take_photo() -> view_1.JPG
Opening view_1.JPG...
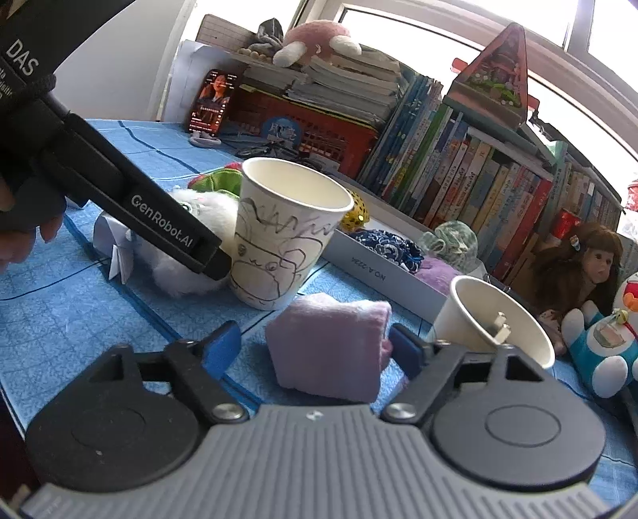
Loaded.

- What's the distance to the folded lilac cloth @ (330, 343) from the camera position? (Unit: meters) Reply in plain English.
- I'd estimate 0.142 metres.
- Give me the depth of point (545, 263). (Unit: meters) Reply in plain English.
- Close to 0.411 metres.
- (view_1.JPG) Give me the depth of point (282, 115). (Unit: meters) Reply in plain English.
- Roughly 0.590 metres.
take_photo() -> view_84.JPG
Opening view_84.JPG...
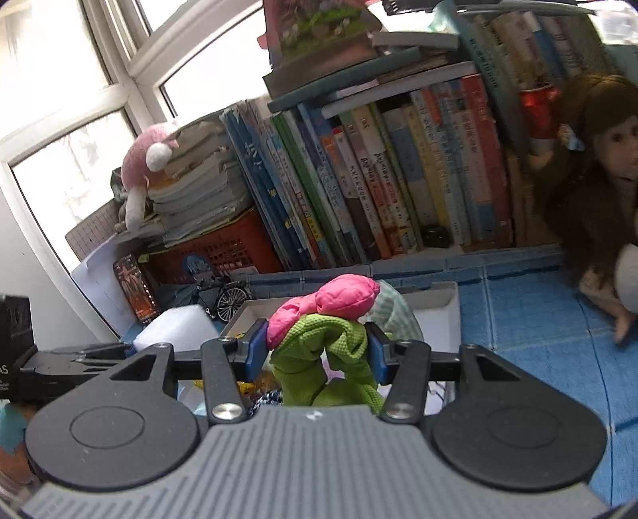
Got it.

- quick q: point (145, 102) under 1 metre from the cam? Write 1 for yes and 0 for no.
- 1
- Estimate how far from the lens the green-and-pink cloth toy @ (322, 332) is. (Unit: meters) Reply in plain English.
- It's about 0.121 metres away.
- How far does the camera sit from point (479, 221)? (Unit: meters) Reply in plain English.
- Roughly 0.371 metres.
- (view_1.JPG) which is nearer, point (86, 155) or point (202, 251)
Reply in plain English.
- Point (86, 155) is in front.
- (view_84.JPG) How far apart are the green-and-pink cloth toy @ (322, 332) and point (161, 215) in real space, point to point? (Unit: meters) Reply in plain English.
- I'd say 0.473 metres.
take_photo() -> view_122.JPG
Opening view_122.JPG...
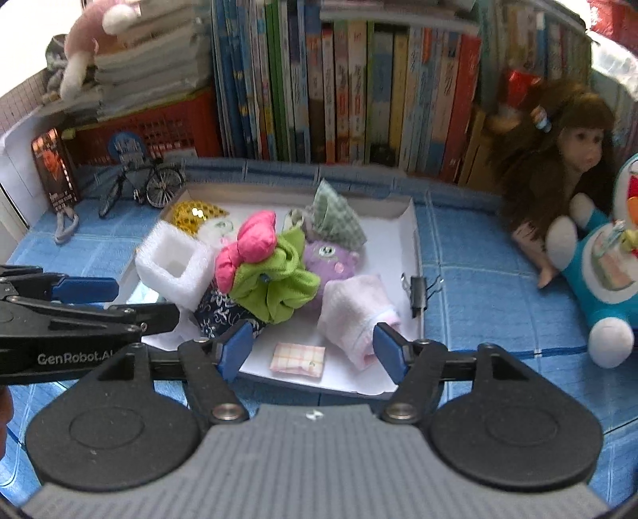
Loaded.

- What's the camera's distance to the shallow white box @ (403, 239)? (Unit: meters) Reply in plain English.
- Its depth is about 0.324 metres.
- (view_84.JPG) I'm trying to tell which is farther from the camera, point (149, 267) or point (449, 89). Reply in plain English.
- Point (149, 267) is the more distant one.
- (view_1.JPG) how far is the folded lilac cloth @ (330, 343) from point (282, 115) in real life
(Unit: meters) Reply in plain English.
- approx 0.570 metres
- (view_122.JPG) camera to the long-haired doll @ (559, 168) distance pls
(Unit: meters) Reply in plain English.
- 0.255 metres from the camera.
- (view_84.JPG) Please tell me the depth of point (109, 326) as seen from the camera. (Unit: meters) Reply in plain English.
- About 0.545 metres.
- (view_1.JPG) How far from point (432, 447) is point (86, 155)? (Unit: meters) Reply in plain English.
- My estimate is 0.124 metres.
